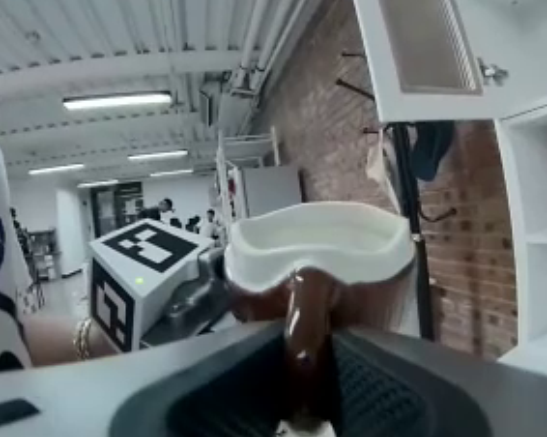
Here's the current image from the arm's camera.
Query: Determine whether the point at x=118, y=190 is positioned farther from the camera than the point at x=412, y=149. (yes/no)
Result: Yes.
Query: How far is the point at x=511, y=281 from me, looking through this camera?
Result: 2.7 ft.
Query: What distance separates the point at x=72, y=252 from the camera?
Result: 15.1 ft.
Query: the depth at the point at x=478, y=186?
Result: 2.9 ft.
Query: What distance is the point at x=103, y=51 from the camera at?
Result: 8.4 ft.
Query: Camera-to-point at x=87, y=115 range?
Result: 12.3 ft.
Query: Compute the norm of the vector from the point at x=72, y=252 to the point at x=118, y=190.
Result: 4.5 ft.
Query: how far away is the point at x=412, y=149 from the point at x=87, y=115
Result: 14.7 ft.
